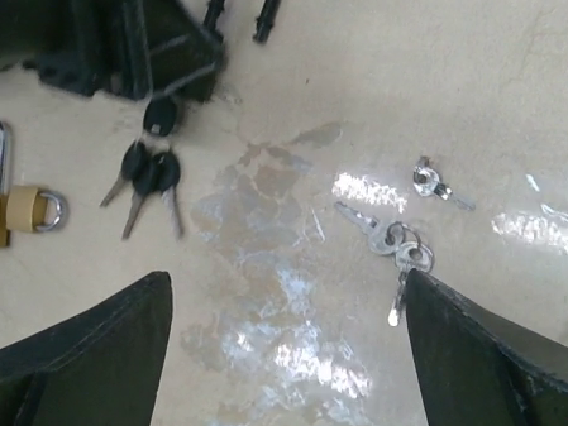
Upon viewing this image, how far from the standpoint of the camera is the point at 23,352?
8.5 cm

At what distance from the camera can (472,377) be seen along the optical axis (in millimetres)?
93

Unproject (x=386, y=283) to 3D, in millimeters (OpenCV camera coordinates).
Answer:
(55, 38, 264)

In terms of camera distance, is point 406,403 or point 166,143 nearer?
point 406,403

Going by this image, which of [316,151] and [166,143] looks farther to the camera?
[166,143]

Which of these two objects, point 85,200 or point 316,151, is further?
point 85,200

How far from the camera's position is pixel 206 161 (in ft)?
1.08

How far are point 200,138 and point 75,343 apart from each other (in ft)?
0.84

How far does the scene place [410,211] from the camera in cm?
26.3

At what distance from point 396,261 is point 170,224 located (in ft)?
0.52

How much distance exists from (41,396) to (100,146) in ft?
1.09

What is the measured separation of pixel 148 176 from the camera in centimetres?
33.7

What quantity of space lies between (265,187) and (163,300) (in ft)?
0.56

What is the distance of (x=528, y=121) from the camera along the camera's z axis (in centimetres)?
24.1

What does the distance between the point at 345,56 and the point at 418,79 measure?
0.154 feet

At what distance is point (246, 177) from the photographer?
0.31 metres

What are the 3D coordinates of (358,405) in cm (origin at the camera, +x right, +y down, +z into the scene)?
(4.0, 10.3, 26.2)

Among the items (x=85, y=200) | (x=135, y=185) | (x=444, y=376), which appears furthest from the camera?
(x=85, y=200)

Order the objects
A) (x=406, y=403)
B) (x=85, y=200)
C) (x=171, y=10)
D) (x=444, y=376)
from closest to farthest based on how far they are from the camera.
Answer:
1. (x=444, y=376)
2. (x=406, y=403)
3. (x=171, y=10)
4. (x=85, y=200)

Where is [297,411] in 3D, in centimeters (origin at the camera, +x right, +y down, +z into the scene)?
(0.8, 11.2, 27.8)

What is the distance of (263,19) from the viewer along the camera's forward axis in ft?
1.03

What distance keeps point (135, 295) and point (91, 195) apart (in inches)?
11.08

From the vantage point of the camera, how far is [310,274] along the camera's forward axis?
0.28 metres
